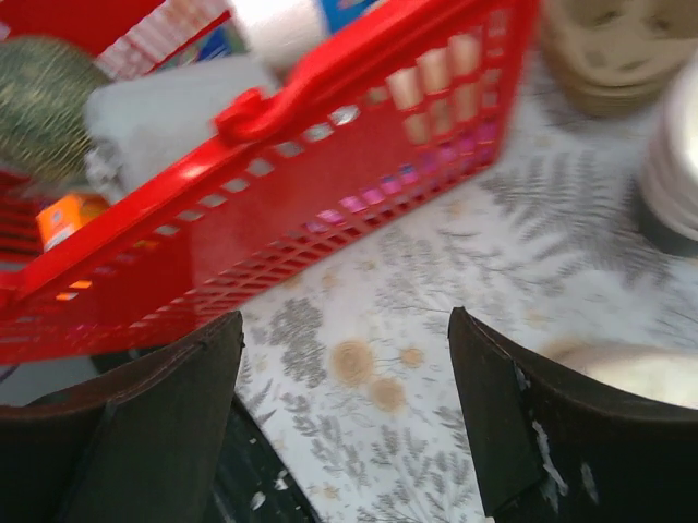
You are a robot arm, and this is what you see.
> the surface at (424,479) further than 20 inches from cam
No
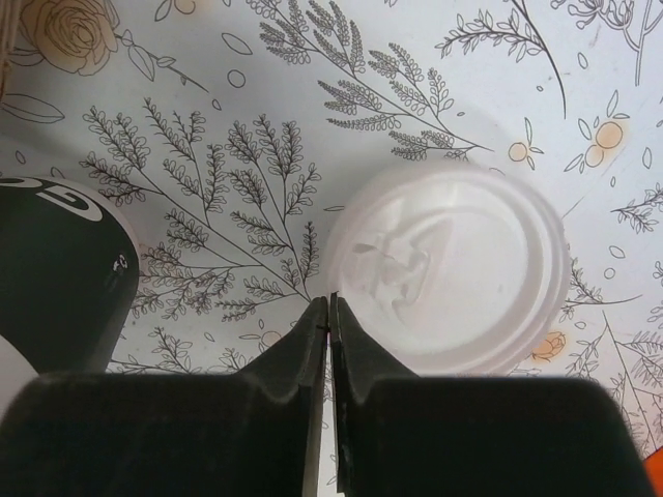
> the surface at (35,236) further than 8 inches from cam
No
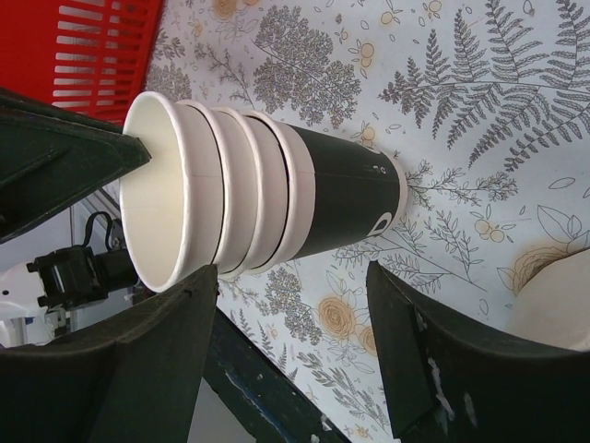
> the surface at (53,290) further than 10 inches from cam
Yes
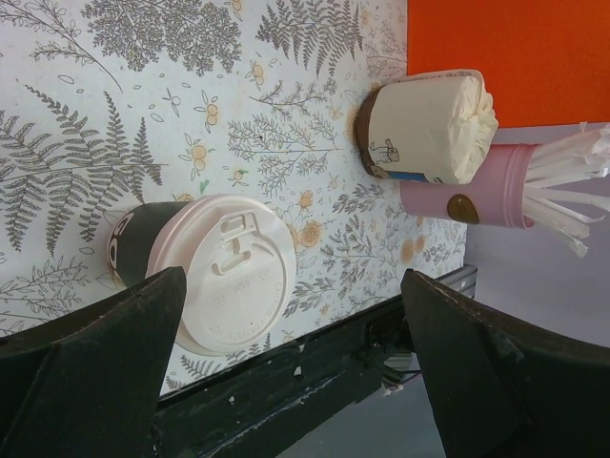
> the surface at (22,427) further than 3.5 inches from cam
No
